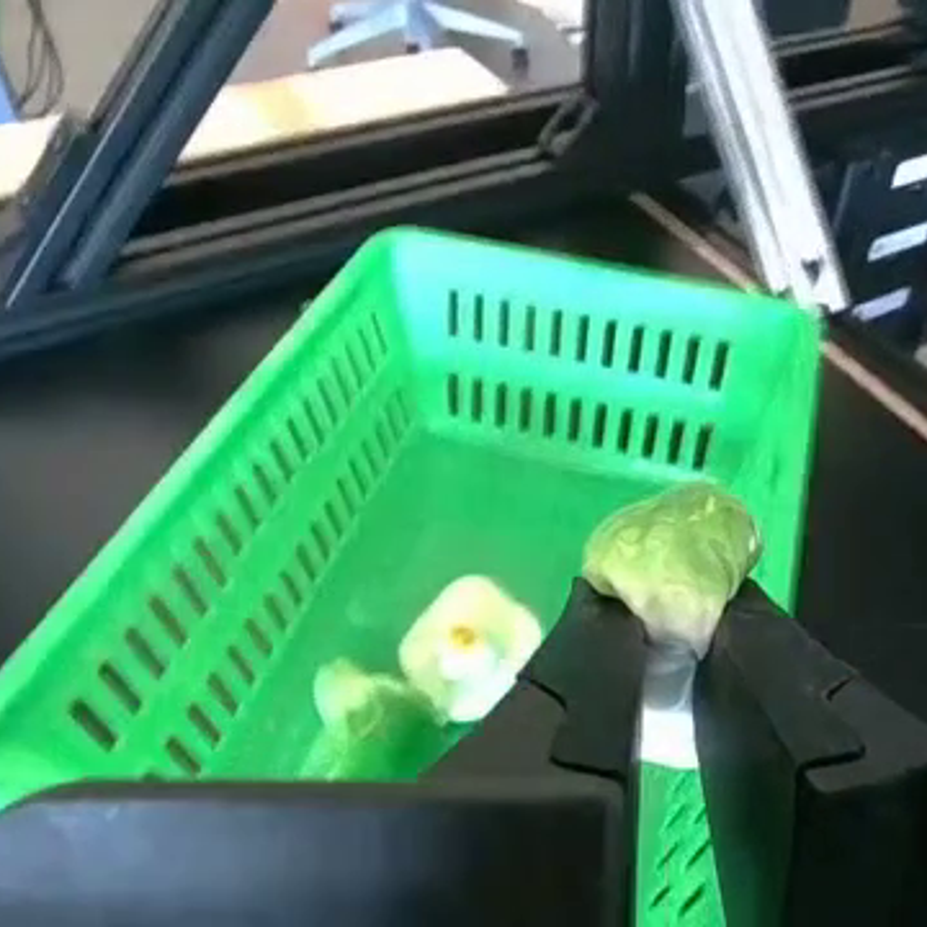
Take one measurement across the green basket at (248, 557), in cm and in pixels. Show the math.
True size: about 15.5 cm
Edge pixels: (54, 607), (817, 334)
Apparent size = sqrt((817 - 54)^2 + (607 - 334)^2) = 810 px
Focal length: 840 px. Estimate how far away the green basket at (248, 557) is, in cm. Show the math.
Distance = focal length * true size / apparent size = 840 * 15.5 / 810 = 16.1 cm
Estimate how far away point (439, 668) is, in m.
0.163
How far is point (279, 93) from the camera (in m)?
0.390
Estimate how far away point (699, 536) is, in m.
0.102
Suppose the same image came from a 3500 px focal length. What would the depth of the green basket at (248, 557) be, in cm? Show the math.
Distance = focal length * true size / apparent size = 3500 * 15.5 / 810 = 67.0 cm
